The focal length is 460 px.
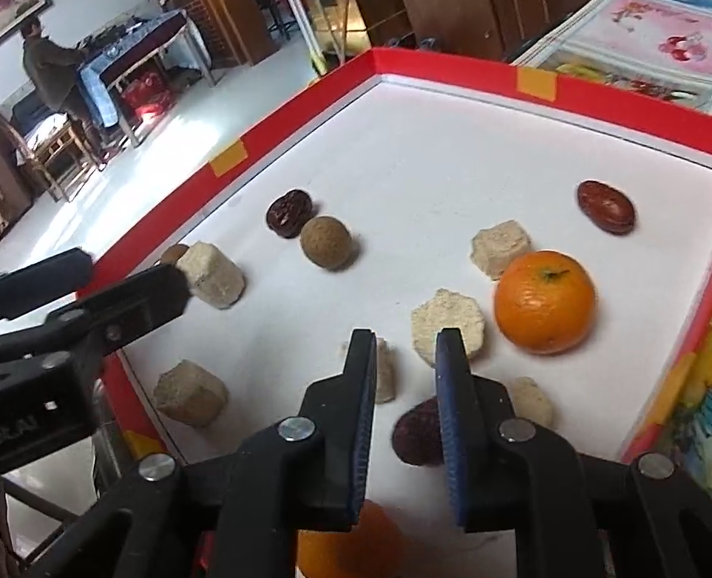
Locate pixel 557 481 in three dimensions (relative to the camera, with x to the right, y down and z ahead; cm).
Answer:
(3.1, 3.2, 6.3)

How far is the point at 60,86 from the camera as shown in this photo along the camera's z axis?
2.56 meters

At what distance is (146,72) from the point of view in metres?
3.31

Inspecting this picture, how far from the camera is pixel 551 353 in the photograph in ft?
0.46

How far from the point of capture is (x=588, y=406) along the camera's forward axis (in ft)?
0.43

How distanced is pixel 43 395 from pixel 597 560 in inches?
4.24

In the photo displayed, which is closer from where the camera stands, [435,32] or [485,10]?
[485,10]

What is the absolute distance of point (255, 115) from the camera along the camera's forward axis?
247.3 cm

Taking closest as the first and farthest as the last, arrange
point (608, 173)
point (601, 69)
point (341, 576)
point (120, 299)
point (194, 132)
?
1. point (341, 576)
2. point (120, 299)
3. point (608, 173)
4. point (601, 69)
5. point (194, 132)

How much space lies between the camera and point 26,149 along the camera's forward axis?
2.60 meters

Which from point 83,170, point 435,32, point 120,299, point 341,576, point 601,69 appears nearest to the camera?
point 341,576

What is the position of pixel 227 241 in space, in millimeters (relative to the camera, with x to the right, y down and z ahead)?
(-72, -25, 248)

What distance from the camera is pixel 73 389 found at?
0.09 metres

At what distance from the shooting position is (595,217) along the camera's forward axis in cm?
16.8

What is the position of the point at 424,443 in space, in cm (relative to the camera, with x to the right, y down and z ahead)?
(2.0, 4.7, 13.2)

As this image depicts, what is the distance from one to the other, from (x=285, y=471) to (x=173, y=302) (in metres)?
0.09

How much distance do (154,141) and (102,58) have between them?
2.638 ft

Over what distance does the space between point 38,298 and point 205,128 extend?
2.83 m

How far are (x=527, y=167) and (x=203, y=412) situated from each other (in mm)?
186

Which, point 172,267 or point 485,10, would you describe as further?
point 485,10

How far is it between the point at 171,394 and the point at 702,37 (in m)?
0.43

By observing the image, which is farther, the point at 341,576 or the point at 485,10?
the point at 485,10

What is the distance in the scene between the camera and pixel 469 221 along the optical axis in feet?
0.65
